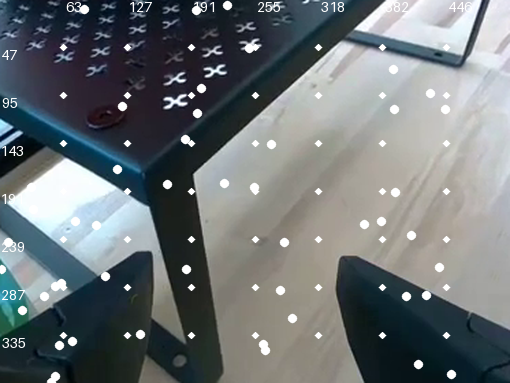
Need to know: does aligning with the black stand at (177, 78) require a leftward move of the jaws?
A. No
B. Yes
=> B
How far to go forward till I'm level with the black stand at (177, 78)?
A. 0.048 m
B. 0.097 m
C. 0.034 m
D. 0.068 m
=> C
